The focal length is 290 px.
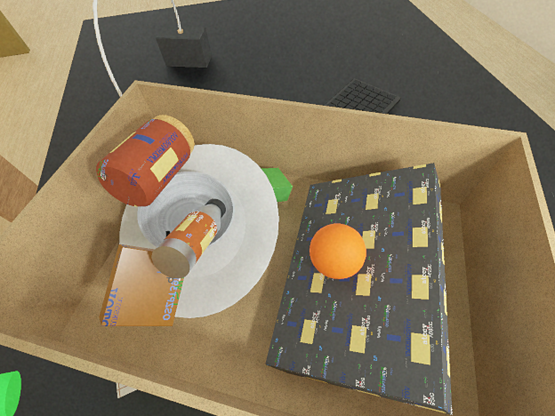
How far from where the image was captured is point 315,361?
0.33 meters

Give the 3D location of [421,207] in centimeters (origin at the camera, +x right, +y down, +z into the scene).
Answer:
(18.4, -0.1, 36.7)

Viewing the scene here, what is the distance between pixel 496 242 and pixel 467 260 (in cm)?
7.8

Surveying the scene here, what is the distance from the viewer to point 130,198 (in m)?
0.37

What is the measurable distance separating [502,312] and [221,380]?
1.220 feet

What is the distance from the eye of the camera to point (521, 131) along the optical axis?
0.63 meters

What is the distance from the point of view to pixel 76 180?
40.8cm

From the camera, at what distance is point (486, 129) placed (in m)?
0.40

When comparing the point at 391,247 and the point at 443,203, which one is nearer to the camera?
the point at 391,247

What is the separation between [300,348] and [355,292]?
0.10m

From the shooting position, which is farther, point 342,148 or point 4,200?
point 4,200

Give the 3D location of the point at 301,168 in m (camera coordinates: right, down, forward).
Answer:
(0.046, -0.077, 0.556)

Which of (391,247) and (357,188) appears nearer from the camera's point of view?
(391,247)

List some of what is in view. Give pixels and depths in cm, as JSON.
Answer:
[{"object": "jar", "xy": [146, 161], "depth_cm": 35.4}, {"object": "bottle", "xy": [189, 240], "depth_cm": 32.0}, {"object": "box", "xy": [378, 304], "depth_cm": 32.5}]

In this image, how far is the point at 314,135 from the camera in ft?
1.57

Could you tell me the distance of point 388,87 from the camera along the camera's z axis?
28.63 inches

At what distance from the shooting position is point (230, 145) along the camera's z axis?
0.55 meters

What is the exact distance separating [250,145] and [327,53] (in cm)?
47.1
